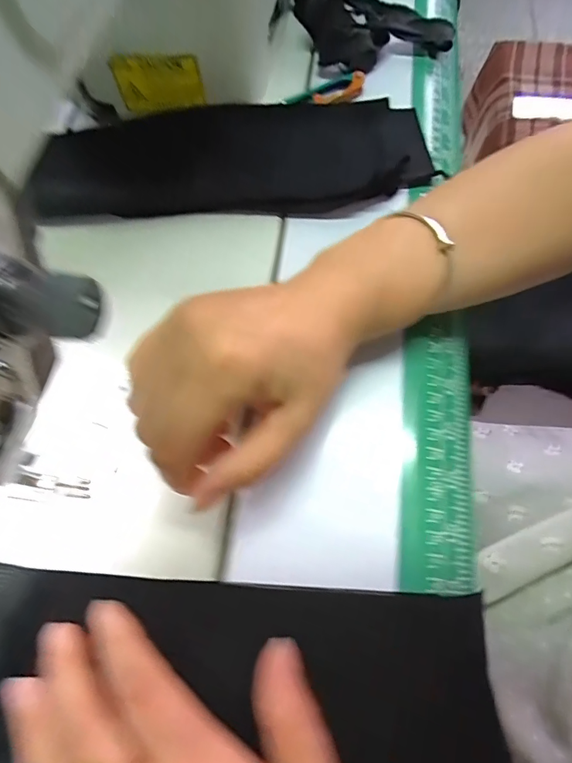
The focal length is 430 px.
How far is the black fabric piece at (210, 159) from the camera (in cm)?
28.4
